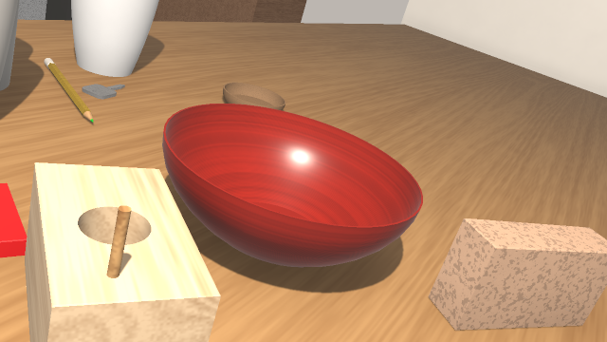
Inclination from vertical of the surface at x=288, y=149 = 35 degrees
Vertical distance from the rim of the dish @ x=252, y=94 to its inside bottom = 1.3 cm
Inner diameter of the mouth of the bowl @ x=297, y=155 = 17.0 cm
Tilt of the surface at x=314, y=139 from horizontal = 72 degrees
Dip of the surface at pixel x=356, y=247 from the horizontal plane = 69 degrees
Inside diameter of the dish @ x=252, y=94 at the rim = 6.8 cm
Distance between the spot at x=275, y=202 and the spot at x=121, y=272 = 21.5 cm
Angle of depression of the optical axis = 23 degrees
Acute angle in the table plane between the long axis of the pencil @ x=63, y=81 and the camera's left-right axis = 54 degrees
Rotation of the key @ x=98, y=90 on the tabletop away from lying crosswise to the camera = 69 degrees
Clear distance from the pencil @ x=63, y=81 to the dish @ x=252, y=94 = 15.4 cm
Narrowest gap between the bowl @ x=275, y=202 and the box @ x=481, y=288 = 2.7 cm
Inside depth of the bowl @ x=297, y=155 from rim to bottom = 5.9 cm
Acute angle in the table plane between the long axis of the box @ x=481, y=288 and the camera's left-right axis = 21 degrees
